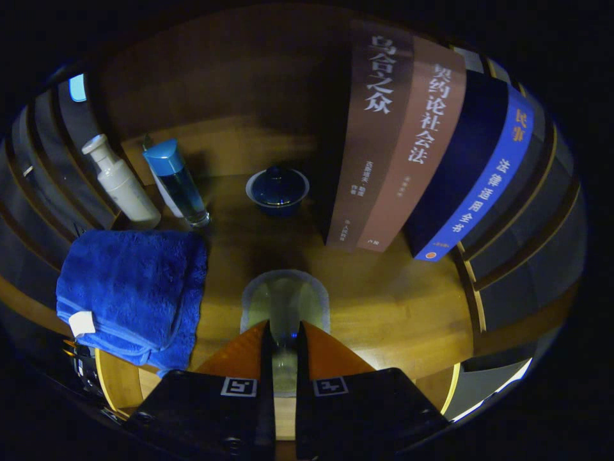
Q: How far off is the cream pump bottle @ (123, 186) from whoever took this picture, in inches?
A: 7.0
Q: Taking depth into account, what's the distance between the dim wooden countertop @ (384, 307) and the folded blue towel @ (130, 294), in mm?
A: 253
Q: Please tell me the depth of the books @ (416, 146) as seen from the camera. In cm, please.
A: 12.3
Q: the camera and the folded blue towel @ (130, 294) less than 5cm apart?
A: No
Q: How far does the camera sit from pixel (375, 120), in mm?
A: 110
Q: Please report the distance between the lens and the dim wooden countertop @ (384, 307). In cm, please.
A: 20.2
